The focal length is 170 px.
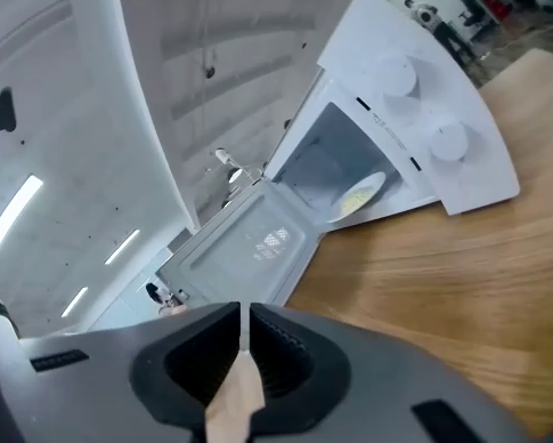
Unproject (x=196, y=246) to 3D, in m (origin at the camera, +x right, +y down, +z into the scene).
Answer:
(-0.158, 0.050, 0.318)

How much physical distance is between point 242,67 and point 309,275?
15.066ft

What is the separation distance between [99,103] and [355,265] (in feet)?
10.673

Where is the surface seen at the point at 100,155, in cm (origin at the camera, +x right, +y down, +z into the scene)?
(-301.1, -118.9, 196.8)

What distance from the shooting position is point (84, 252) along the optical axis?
2.959 metres

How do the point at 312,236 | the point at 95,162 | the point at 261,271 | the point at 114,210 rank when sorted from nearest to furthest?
the point at 261,271 < the point at 312,236 < the point at 95,162 < the point at 114,210

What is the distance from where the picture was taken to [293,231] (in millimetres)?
464

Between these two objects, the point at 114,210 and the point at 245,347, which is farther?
the point at 114,210

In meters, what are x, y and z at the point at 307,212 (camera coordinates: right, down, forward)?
(0.087, -0.024, 0.492)

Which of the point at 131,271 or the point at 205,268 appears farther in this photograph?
the point at 131,271

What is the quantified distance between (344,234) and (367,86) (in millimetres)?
324

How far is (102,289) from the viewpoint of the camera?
3.518 m

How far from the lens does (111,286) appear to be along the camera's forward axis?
3685 mm

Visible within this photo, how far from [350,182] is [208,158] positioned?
4.977m

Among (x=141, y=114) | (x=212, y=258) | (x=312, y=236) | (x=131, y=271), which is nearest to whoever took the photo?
(x=212, y=258)

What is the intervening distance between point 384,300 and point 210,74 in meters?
3.105

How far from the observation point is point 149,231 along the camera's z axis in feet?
14.753

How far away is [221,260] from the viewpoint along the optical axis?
337mm

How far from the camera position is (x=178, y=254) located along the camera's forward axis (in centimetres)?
29.3

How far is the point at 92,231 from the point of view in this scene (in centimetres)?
288.7

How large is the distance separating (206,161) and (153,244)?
3.105 metres

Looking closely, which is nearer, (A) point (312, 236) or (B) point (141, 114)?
(A) point (312, 236)

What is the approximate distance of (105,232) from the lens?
10.962 feet
